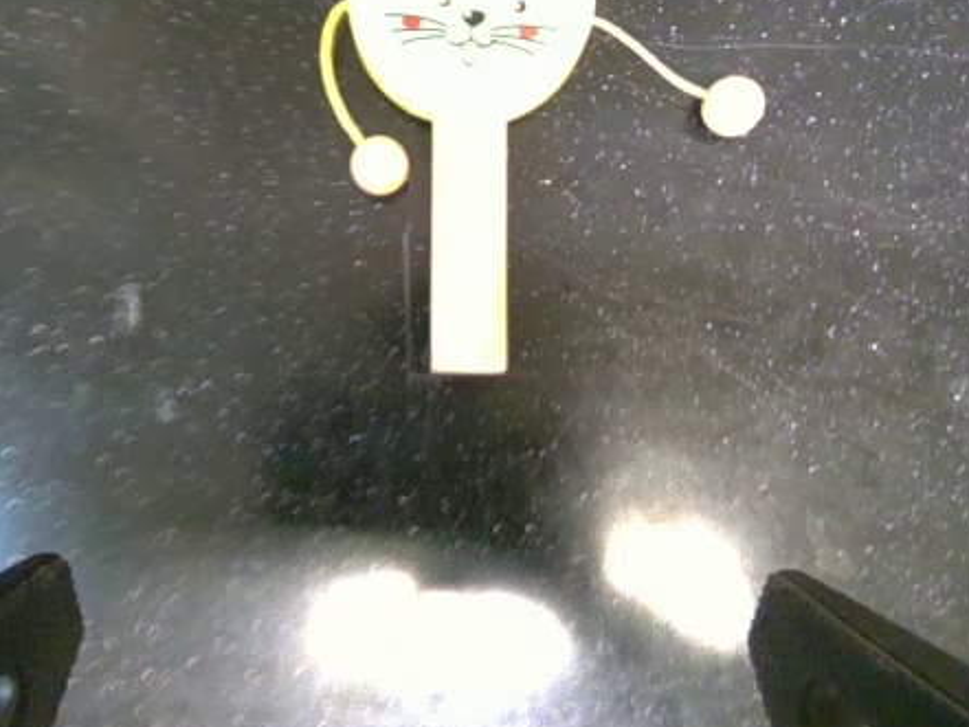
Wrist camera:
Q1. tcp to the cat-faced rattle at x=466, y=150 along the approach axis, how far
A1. 7.3 centimetres

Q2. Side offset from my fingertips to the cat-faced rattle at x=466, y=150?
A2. 0.9 centimetres right

